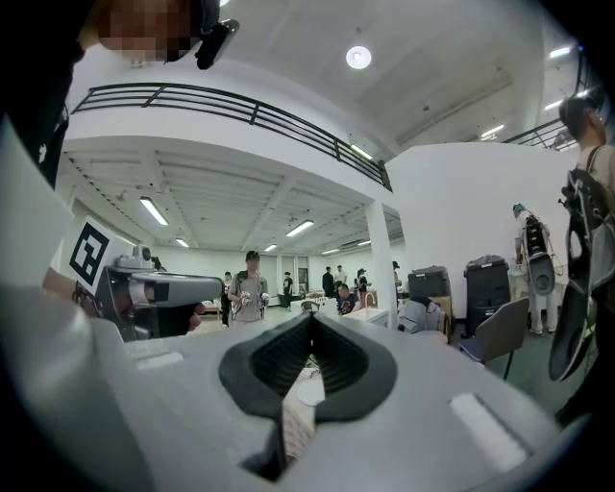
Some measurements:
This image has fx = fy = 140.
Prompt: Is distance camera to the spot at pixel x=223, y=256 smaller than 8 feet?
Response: No

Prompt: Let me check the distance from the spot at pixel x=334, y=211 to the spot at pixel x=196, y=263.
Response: About 16.6 feet

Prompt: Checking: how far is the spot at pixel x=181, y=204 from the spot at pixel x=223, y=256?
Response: About 10.2 feet

